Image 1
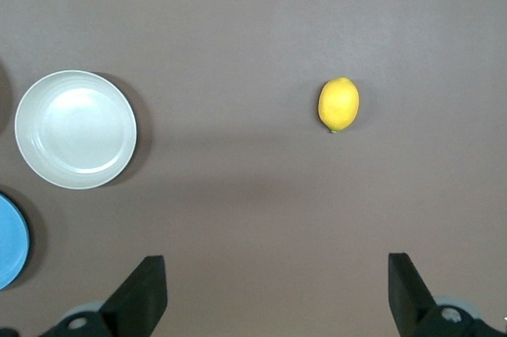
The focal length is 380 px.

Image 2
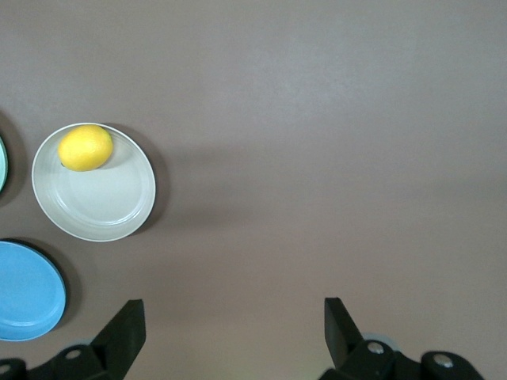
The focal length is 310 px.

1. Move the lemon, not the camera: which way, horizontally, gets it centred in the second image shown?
right
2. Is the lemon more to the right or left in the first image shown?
right
